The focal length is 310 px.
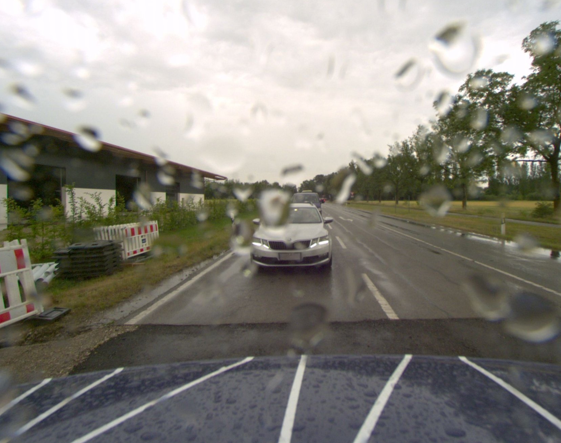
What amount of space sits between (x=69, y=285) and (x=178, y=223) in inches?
396

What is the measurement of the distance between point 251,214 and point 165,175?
944 inches

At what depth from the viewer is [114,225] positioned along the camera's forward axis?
12.4 m

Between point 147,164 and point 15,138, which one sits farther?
point 147,164

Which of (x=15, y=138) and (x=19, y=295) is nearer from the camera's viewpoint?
(x=19, y=295)

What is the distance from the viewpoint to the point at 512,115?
17360mm

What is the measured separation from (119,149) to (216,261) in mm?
28134

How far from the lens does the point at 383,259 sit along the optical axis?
873 centimetres

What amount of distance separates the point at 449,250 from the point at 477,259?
1.34 metres

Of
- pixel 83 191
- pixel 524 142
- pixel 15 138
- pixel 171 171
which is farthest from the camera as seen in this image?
pixel 171 171

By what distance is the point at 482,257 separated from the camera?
8.55 meters

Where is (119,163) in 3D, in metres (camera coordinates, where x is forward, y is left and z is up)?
(40.38, 20.15, 7.50)

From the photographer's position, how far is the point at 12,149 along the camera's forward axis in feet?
86.3

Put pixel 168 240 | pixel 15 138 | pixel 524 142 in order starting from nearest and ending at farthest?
1. pixel 168 240
2. pixel 524 142
3. pixel 15 138

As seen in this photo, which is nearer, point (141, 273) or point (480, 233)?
point (141, 273)

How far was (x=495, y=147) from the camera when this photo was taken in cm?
1852

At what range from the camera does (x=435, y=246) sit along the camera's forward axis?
418 inches

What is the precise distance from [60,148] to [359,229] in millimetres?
30131

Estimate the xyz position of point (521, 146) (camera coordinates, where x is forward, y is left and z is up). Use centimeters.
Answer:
(1733, -1474, 456)

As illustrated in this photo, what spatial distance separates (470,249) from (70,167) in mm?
35954

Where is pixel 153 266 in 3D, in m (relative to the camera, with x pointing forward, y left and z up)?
(9.32, 3.61, -1.27)

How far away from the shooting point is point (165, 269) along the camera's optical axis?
8297 mm

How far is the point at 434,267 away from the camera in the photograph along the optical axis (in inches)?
293
